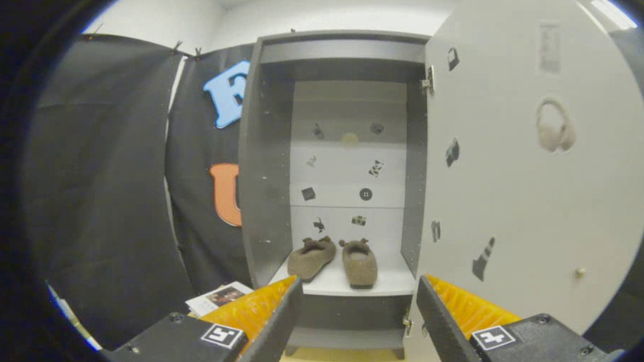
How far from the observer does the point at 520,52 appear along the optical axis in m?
0.117

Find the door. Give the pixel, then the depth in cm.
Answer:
(531, 165), 13.2 cm

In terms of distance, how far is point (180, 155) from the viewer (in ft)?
3.432

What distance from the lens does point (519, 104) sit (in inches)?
5.50

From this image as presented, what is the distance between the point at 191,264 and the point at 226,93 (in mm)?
1018

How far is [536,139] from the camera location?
4.84 inches

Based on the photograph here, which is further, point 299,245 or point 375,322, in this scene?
point 299,245

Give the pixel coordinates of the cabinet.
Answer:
(266, 143)

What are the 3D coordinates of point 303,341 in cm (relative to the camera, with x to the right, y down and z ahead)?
(-6.7, 46.3, 46.2)

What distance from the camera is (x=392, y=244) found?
0.668 metres

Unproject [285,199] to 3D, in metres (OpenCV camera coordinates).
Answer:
(-0.106, 0.060, 0.674)

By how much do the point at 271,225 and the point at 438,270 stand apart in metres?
0.393

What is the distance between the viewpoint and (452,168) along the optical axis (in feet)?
0.953

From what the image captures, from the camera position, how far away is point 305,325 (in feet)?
1.759

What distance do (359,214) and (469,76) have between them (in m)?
0.539

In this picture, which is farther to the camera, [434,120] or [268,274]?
[268,274]

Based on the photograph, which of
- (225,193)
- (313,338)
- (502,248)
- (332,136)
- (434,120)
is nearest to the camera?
(502,248)

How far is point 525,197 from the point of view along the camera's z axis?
5.46 inches

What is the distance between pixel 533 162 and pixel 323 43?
1.551 ft
